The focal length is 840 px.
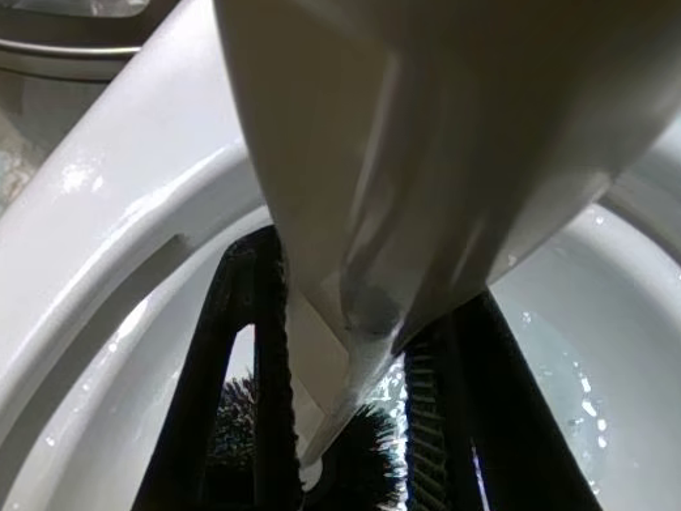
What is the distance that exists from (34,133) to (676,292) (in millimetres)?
443

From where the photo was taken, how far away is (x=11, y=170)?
0.725 metres

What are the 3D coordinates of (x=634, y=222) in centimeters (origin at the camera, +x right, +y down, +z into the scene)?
(12.1, -1.3, 36.4)

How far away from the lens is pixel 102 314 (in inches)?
12.75

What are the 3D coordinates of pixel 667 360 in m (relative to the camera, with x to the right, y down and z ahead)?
(0.142, 0.046, 0.382)

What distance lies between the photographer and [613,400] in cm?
41.7

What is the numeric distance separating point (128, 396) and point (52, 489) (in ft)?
0.171

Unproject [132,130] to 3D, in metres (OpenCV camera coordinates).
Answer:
(-0.078, -0.046, 0.310)

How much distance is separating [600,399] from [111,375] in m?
0.237

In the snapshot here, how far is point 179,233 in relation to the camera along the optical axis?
1.092 ft

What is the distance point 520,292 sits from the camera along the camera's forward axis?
1.388 feet

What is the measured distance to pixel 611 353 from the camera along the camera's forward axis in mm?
408

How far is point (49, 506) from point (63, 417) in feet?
0.132

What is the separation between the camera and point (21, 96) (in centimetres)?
53.0

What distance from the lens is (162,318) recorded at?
367 millimetres

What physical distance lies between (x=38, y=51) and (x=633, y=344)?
13.15 inches

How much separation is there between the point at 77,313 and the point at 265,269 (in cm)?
20.6

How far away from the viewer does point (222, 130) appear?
0.311 metres
